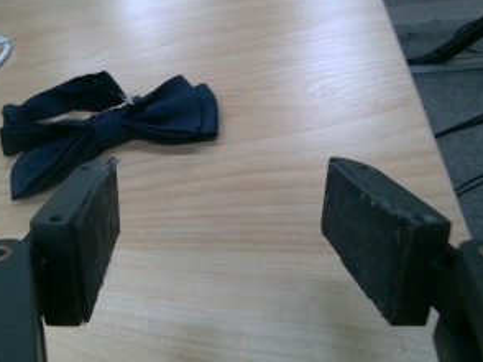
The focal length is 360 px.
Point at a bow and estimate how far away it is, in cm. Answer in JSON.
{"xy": [171, 117], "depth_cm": 19.2}
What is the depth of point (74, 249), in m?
0.070
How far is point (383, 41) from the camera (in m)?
0.213
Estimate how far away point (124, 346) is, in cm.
12.5
